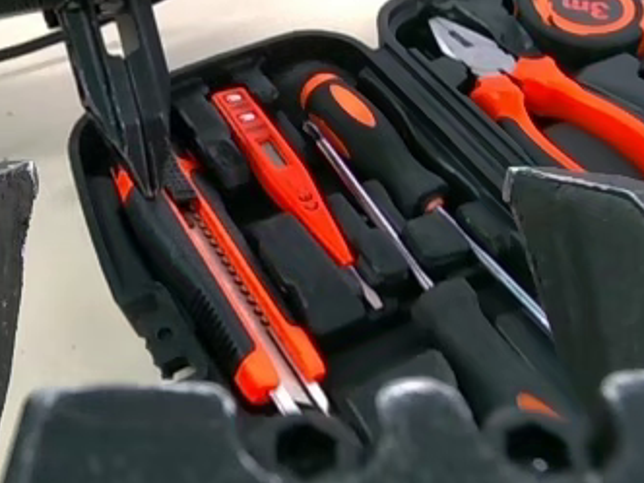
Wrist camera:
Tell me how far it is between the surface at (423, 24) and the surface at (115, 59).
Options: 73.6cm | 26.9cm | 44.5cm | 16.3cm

16.3cm

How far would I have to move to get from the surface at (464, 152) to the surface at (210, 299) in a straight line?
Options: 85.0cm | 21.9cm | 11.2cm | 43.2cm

11.2cm

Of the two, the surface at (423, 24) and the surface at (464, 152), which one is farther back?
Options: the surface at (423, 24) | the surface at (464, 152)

the surface at (423, 24)

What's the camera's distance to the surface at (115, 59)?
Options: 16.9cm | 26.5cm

26.5cm

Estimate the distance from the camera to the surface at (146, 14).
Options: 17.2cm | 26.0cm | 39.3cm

26.0cm

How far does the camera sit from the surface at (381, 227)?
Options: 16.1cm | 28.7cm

28.7cm

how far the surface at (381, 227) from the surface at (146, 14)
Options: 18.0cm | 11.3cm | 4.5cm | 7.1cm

11.3cm

